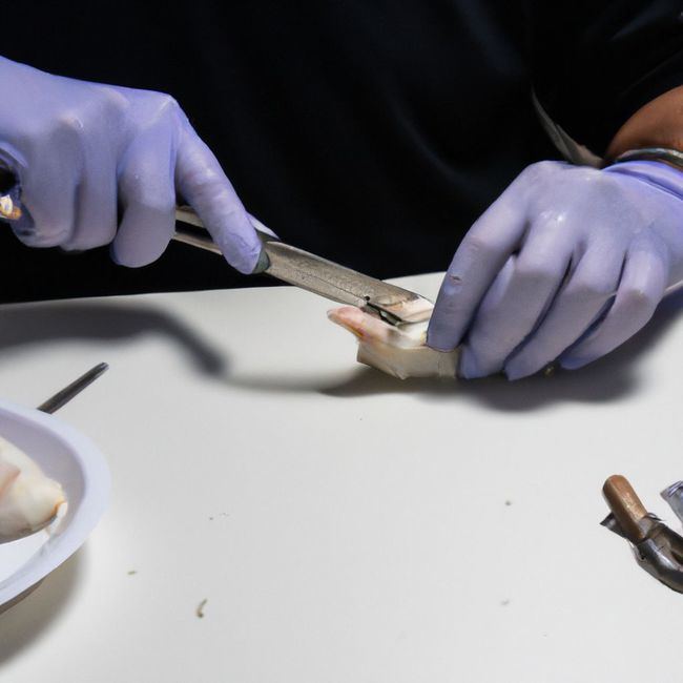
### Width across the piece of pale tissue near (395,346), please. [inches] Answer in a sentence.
I'd say 1.0 in.

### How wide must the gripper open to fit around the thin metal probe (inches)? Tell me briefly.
Looks like 0.2 in.

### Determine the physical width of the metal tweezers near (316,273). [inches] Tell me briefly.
0.6 in

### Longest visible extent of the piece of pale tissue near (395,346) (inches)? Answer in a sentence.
I'd guess 2.6 in.

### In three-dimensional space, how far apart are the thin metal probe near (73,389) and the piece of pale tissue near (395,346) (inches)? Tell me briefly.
Somewhere around 5.9 in.

